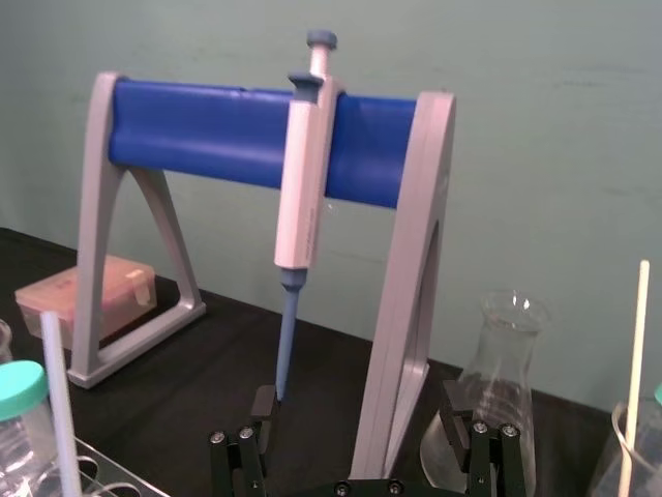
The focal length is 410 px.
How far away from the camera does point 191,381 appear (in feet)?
1.31

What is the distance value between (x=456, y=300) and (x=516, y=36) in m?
0.39

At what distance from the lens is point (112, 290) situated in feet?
1.47

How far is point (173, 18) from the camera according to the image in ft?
2.43

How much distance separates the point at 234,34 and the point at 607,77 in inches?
22.40

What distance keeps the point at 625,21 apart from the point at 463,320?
0.45m

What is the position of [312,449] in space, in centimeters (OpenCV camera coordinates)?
(-1.8, 16.0, 33.4)

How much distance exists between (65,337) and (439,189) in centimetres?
40.8

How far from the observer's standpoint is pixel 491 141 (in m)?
0.57

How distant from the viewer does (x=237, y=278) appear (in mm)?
908

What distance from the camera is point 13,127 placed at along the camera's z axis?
109.6cm

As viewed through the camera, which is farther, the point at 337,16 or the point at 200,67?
the point at 200,67

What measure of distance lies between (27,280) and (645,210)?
83.8cm

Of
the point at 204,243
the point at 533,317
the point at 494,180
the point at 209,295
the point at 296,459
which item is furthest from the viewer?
the point at 204,243

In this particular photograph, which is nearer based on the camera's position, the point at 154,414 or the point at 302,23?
the point at 154,414

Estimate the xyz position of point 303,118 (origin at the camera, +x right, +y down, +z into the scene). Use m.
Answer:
(-0.019, -0.081, 0.240)

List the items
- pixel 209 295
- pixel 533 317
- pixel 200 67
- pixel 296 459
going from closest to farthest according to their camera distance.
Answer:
pixel 533 317 → pixel 296 459 → pixel 209 295 → pixel 200 67

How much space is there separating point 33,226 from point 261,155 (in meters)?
1.28

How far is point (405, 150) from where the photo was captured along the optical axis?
25.3cm

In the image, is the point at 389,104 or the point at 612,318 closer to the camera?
the point at 389,104

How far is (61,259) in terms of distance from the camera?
630 mm

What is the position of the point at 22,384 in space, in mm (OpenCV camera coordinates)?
(-168, 69, 216)

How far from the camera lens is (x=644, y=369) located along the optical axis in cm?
58.0
